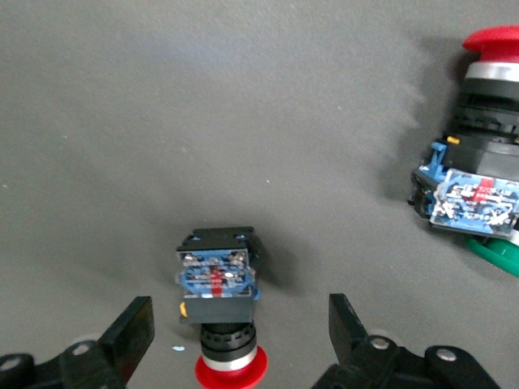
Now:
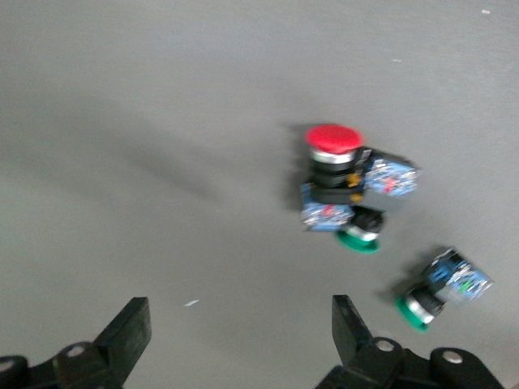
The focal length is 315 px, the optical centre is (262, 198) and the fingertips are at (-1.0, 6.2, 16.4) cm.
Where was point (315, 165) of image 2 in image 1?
[467, 96]
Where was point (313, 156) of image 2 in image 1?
[470, 75]
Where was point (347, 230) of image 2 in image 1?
[508, 238]
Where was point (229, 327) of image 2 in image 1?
out of view
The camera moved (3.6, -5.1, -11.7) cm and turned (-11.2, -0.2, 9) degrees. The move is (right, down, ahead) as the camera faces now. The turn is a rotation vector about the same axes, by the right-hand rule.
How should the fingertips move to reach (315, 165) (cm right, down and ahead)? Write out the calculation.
Match in image 1: (467, 96)
Lens distortion: small
With the camera's turn undone = (467, 96) rotated by (11.2, 0.2, -9) degrees = (464, -13)
Parallax in y = -13 − 165 = -178 px
Pixels from centre = -13 − 198 = -211 px
Depth = (focal length × move down − pixels from centre × move ahead) / parallax = (315 × (-5.1) − (-211) × (-11.7)) / (-178) = (-1606.5 − 2468.7) / (-178) = -4075.2 / (-178) = 22.9 cm
Right of the camera = (x − centre x) × depth / focal length = (315 − 262) × 22.9 / 315 = 3.9 cm
Down from the camera = (y − centre y) × depth / focal length = (165 − 198) × 22.9 / 315 = -2.4 cm
Offset = (right, down, depth) − fingertips = (3.9, -2.4, 22.9) − (-1.0, 6.2, 16.4) = (4.9, -8.6, 6.5) cm
Between the fingers? no
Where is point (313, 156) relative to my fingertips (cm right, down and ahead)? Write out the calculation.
Match in image 1: (470, 75)
Lens distortion: small
With the camera's turn undone = (470, 75) rotated by (11.2, 0.2, -9) degrees = (466, -40)
Parallax in y = -40 − 156 = -196 px
Pixels from centre = -40 − 198 = -238 px
Depth = (focal length × move down − pixels from centre × move ahead) / parallax = (315 × (-5.1) − (-238) × (-11.7)) / (-196) = (-1606.5 − 2784.6) / (-196) = -4391.1 / (-196) = 22.4 cm
Right of the camera = (x − centre x) × depth / focal length = (313 − 262) × 22.4 / 315 = 3.6 cm
Down from the camera = (y − centre y) × depth / focal length = (156 − 198) × 22.4 / 315 = -3.0 cm
Offset = (right, down, depth) − fingertips = (3.6, -3.0, 22.4) − (-1.0, 6.2, 16.4) = (4.6, -9.2, 6.0) cm
Between the fingers? no
